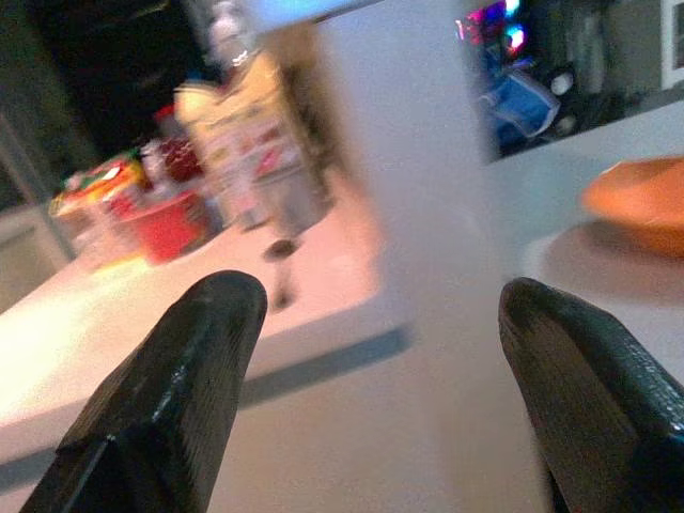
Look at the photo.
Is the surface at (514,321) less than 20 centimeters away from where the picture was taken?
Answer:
yes
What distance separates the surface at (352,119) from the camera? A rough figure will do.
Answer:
30 centimeters
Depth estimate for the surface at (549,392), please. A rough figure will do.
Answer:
8 centimeters
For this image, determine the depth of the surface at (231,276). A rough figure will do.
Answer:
9 centimeters
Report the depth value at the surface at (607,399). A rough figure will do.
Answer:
6 centimeters
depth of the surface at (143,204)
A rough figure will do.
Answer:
72 centimeters
